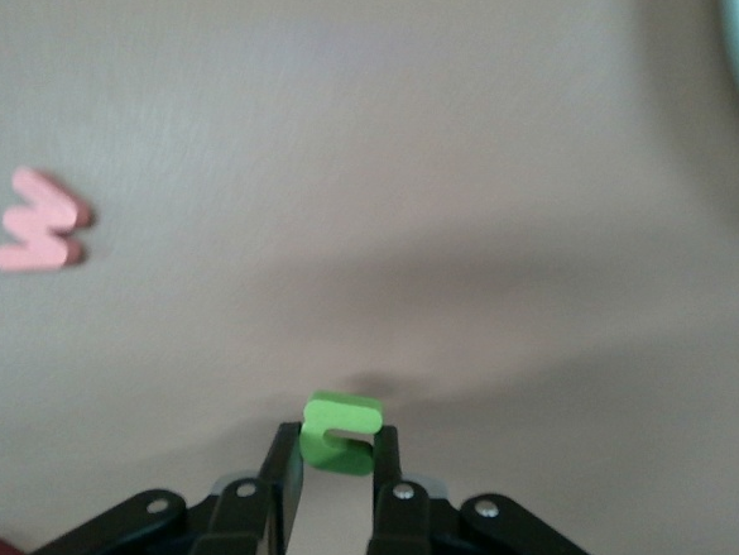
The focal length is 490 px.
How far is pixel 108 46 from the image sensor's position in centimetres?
16.8

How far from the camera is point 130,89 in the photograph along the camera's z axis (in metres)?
0.170

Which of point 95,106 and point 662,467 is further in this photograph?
point 662,467

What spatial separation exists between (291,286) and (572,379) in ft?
0.373

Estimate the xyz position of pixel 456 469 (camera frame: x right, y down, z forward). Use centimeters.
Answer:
(3.4, 7.6, 19.2)

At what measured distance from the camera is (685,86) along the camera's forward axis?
0.564ft

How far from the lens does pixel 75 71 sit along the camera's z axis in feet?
0.556

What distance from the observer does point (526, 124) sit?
174 mm

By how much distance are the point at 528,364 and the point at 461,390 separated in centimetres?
2.7

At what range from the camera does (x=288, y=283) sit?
18.1 cm

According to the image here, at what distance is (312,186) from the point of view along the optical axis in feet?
0.578

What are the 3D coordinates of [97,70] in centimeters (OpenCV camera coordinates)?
(-9.5, -7.2, 16.9)

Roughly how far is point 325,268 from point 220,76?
0.077m

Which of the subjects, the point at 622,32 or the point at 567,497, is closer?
the point at 622,32

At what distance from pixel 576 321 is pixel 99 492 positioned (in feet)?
0.646

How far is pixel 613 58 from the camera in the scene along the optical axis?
0.561 feet

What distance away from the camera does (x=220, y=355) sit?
0.184 m

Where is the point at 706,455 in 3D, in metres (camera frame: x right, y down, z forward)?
(0.135, 0.071, 0.193)

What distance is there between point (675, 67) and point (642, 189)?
0.043m

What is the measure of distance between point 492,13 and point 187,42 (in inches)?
4.19
